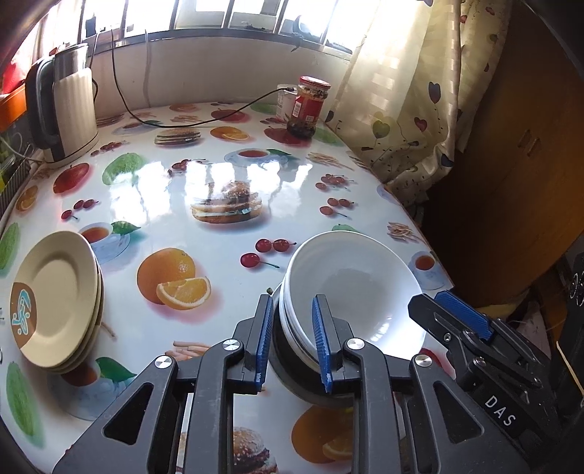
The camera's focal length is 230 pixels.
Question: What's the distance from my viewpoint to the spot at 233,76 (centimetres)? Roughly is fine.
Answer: Roughly 46 cm.

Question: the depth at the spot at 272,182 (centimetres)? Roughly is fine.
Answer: About 33 cm.

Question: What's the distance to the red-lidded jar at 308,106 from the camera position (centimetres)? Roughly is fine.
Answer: Its depth is about 39 cm.

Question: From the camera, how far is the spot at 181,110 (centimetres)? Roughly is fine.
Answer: 44 cm, roughly.

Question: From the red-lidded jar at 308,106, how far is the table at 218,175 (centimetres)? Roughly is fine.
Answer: Close to 24 cm.

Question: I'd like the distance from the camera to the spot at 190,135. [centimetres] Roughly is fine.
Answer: Approximately 37 cm.

